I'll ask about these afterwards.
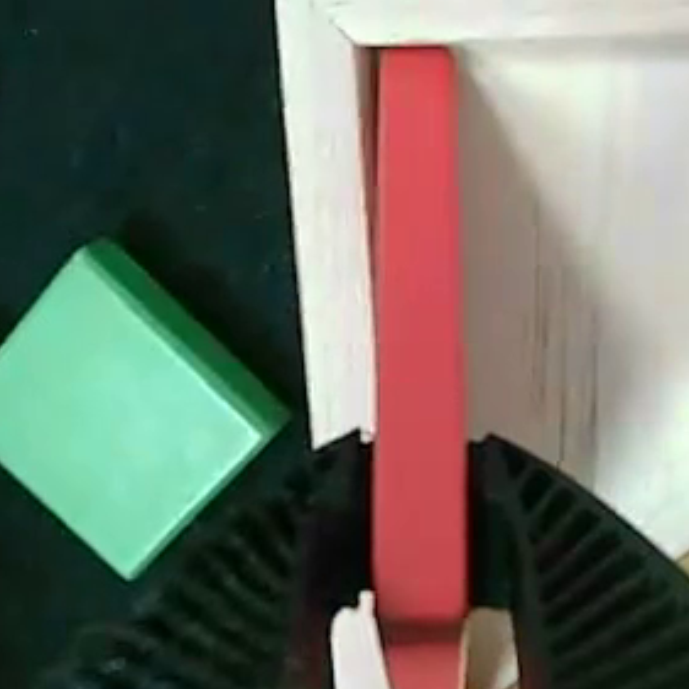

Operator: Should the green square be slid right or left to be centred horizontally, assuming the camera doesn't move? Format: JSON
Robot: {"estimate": "right"}
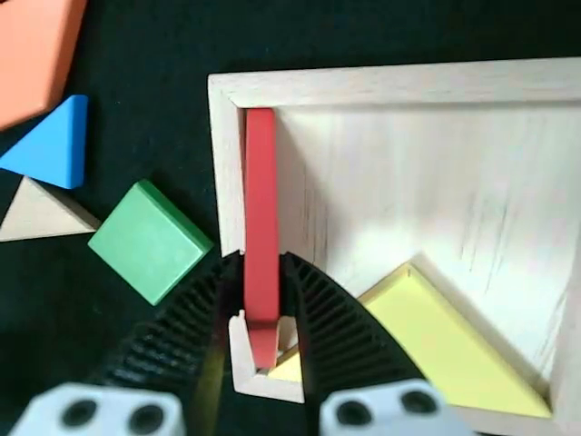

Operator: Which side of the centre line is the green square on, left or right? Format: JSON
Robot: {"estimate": "left"}
